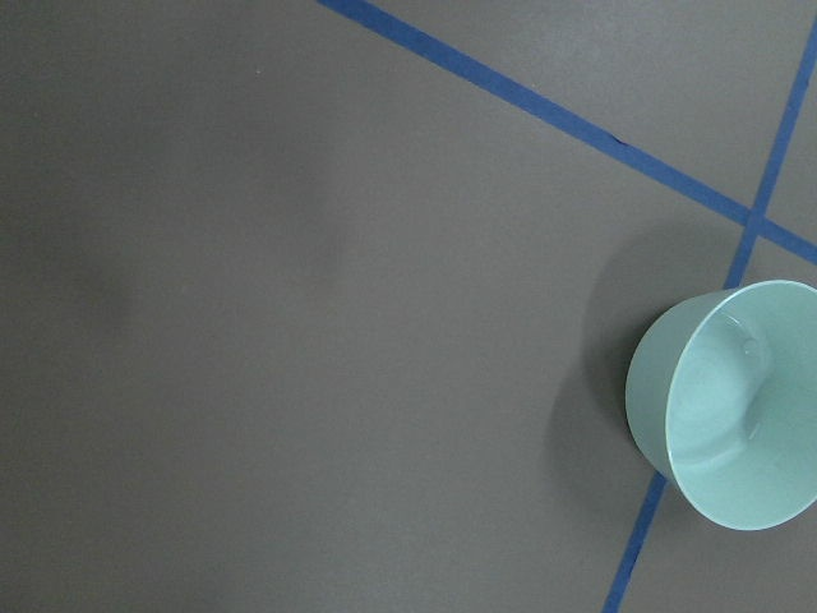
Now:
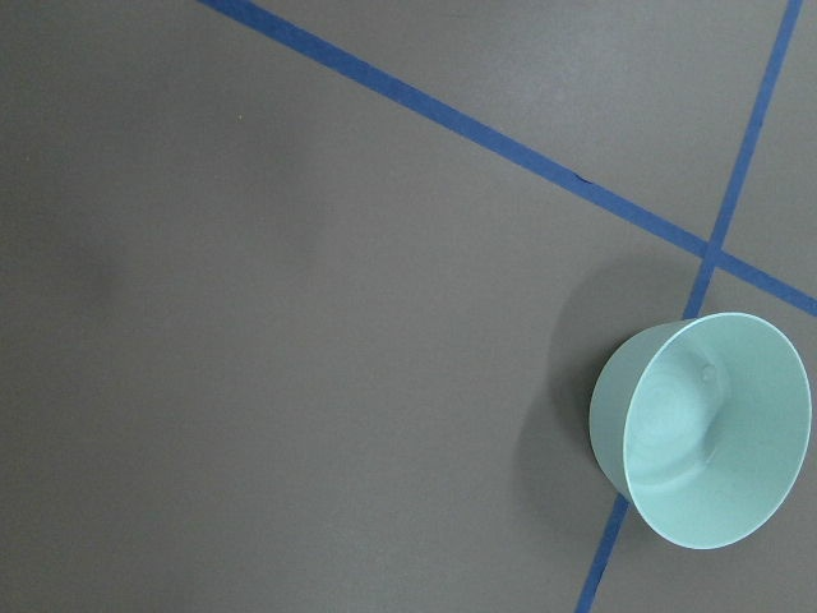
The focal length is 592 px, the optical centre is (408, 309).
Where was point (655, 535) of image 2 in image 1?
[697, 515]
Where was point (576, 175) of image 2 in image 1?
[612, 137]
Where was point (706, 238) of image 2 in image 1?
[749, 205]
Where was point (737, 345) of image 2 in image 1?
[782, 316]
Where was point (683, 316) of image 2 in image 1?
[724, 286]
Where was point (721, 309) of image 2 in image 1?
[764, 278]
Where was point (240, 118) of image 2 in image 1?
[259, 74]
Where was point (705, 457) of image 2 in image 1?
[746, 435]
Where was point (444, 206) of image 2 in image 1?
[474, 169]
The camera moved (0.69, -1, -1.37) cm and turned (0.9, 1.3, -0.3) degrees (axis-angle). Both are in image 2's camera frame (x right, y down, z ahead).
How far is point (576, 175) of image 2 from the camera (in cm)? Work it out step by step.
Match in image 1: (612, 137)
Lens distortion: small
Without the rotation = (612, 137) rotated by (-0.9, -1.3, 0.3) degrees = (597, 149)
Parallax in y = 149 - 175 = -26 px
Pixels from centre = 149 - 309 = -160 px
Depth = (focal length × move down - pixels from centre × move ahead) / parallax = (592 × (-1) - (-160) × (-1.37)) / (-26) = (-592 - 219.2) / (-26) = -811.2 / (-26) = 31.2 cm
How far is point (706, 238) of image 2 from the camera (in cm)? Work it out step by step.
Match in image 1: (749, 205)
Lens distortion: small
Without the rotation = (749, 205) rotated by (-0.9, -1.3, 0.3) degrees = (731, 218)
Parallax in x = 731 - 706 = 25 px
Pixels from centre = 731 - 408 = 323 px
Depth = (focal length × move right - pixels from centre × move ahead) / parallax = (592 × 0.69 - 323 × (-1.37)) / 25 = (408.48 - (-442.51)) / 25 = 850.99 / 25 = 34.0 cm
